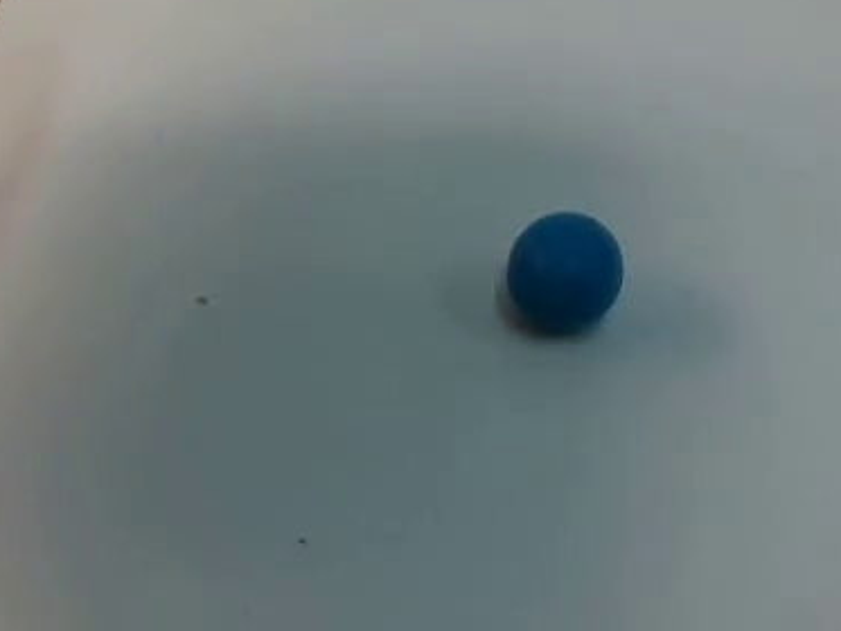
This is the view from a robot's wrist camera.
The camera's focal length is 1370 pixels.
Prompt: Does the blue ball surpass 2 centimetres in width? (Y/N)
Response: Y

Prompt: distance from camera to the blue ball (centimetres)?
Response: 49.5 centimetres

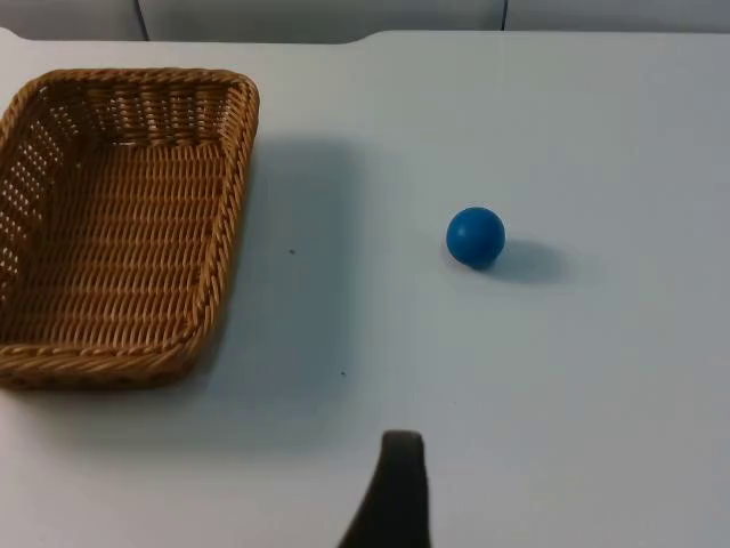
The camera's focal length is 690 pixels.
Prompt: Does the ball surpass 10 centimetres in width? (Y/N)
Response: N

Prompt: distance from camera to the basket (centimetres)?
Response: 54.4 centimetres

